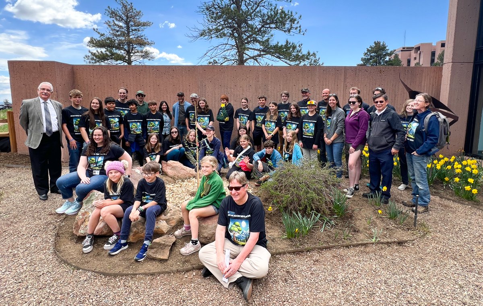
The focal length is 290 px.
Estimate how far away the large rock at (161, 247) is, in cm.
310.9
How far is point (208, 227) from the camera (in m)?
3.287
